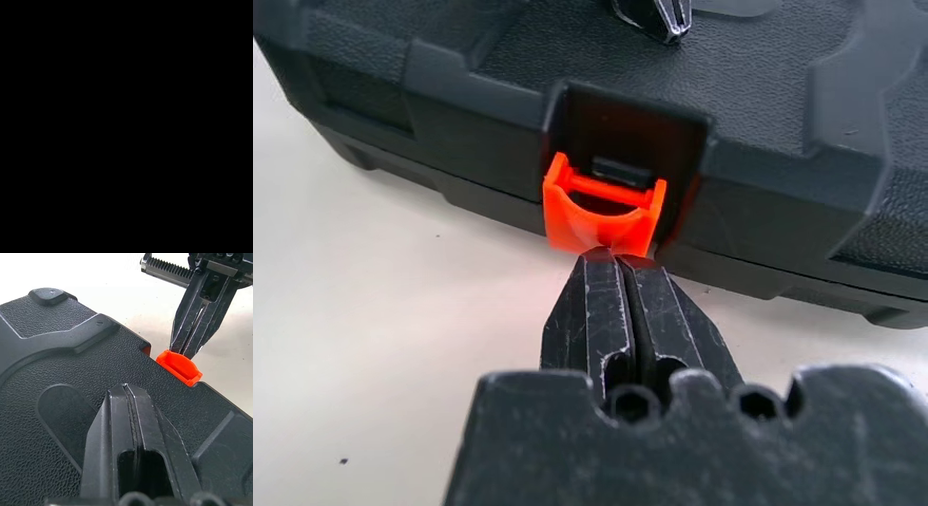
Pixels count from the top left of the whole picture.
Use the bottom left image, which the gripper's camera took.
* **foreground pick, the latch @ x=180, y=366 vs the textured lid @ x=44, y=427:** textured lid
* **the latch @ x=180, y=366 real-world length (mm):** 28
